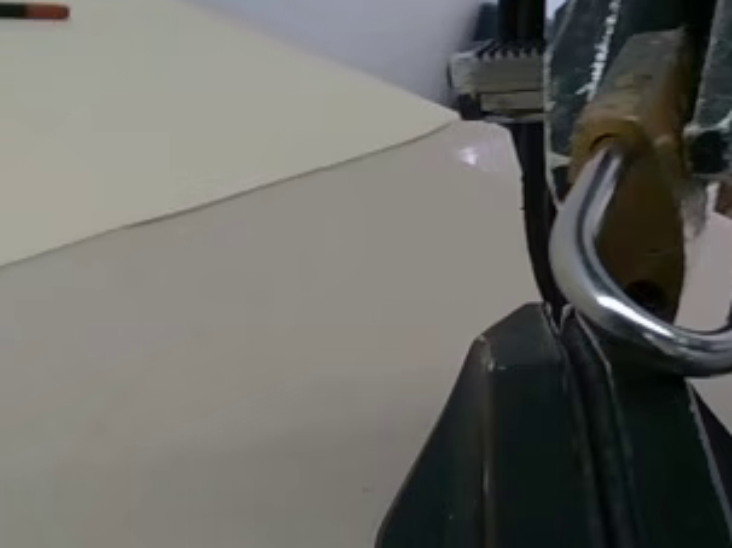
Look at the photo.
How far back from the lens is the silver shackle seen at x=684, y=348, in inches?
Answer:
~2.9 inches
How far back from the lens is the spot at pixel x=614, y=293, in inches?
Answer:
~3.0 inches
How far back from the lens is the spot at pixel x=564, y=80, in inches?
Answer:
~4.5 inches
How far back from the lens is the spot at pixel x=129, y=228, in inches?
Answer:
~17.5 inches
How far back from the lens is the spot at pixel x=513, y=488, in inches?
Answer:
~2.6 inches
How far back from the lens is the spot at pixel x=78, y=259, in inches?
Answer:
~16.0 inches
